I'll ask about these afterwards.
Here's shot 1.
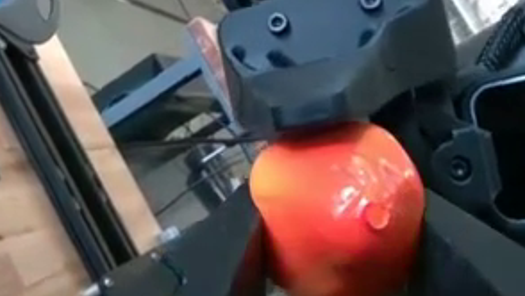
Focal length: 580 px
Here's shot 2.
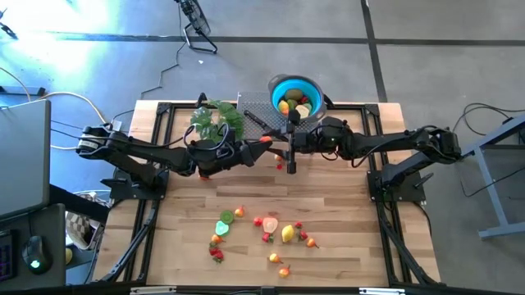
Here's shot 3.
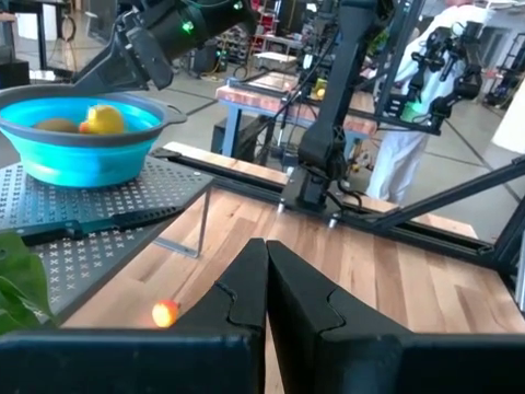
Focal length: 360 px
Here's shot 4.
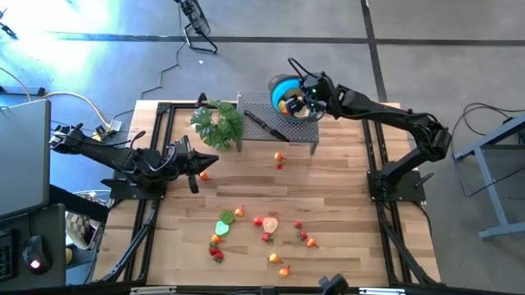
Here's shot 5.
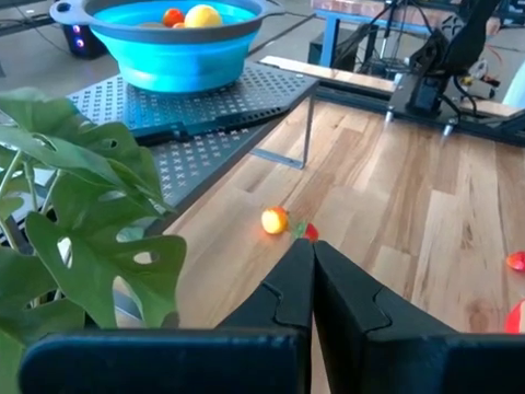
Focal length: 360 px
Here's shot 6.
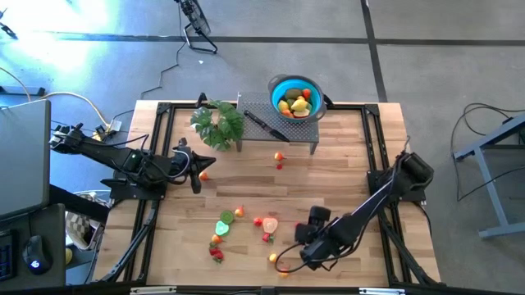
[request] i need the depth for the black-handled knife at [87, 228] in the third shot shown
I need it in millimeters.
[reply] 324
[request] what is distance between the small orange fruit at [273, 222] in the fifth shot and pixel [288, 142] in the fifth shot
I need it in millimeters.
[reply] 217
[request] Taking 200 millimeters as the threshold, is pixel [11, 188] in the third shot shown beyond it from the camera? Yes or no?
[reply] Yes
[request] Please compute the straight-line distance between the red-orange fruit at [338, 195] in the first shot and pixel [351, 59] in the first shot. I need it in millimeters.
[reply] 42
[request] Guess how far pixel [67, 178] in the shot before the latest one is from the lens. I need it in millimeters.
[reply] 177
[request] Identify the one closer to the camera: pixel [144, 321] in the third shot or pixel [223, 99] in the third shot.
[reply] pixel [144, 321] in the third shot
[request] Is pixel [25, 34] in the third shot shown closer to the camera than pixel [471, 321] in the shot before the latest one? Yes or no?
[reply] No
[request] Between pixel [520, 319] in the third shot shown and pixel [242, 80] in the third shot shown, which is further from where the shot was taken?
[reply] pixel [242, 80] in the third shot shown
